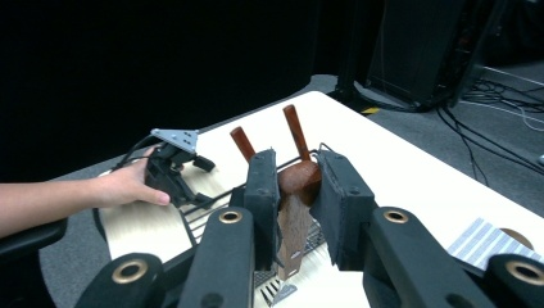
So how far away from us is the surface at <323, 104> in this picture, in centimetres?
74.0
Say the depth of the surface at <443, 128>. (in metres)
1.660
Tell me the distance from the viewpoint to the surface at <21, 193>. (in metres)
0.393
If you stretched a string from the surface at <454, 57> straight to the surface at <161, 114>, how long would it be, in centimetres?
170.5
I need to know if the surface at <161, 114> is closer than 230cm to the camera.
yes
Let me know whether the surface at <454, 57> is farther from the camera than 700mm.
yes
